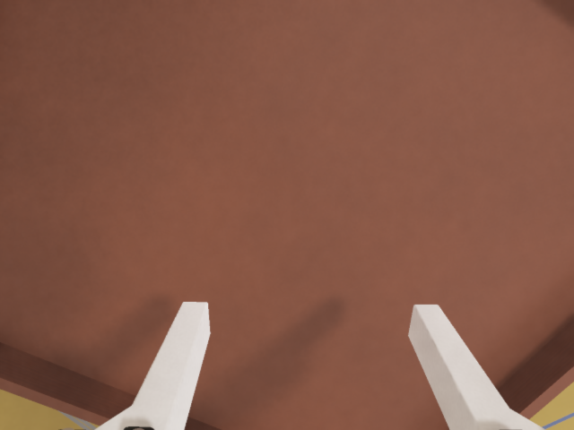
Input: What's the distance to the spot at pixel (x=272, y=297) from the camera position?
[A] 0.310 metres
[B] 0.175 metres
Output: B
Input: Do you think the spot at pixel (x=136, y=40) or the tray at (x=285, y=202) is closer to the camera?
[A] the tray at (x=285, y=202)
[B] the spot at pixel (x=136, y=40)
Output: B
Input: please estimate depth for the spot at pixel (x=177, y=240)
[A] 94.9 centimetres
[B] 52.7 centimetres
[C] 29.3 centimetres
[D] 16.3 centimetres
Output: D
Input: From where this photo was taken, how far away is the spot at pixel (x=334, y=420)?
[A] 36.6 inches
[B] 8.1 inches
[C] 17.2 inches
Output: B
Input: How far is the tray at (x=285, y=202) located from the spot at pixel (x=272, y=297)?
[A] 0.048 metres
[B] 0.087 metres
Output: A
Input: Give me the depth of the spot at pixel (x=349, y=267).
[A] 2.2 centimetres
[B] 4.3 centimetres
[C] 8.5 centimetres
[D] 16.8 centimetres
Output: D
